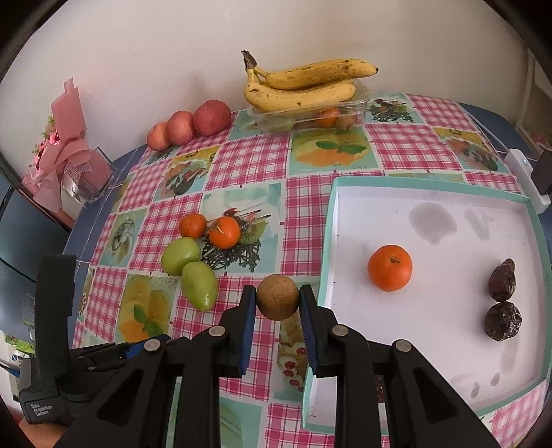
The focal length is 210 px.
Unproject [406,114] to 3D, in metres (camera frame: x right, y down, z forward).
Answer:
(0.235, -0.218, 0.277)

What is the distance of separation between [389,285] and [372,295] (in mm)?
25

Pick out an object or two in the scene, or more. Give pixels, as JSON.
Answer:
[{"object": "clear holder", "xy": [96, 185]}, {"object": "clear plastic box", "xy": [311, 115]}]

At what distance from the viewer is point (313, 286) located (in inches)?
7.60

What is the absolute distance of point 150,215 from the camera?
1.049 ft

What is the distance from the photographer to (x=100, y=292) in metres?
0.28

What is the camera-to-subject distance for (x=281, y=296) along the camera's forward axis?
10.9cm

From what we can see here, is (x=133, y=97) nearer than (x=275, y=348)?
No

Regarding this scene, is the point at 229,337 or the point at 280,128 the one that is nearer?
the point at 229,337

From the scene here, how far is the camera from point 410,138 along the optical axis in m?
0.24

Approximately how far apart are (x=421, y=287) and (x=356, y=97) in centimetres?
27.4

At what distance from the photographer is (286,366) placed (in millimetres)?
164

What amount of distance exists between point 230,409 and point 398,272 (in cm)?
19.7

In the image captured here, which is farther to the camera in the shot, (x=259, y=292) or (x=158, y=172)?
(x=158, y=172)

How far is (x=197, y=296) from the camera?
0.616 ft

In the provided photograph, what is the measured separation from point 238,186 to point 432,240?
246 millimetres

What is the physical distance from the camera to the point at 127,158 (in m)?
0.51

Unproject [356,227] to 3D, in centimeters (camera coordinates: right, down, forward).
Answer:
(8.2, -0.9, 20.4)
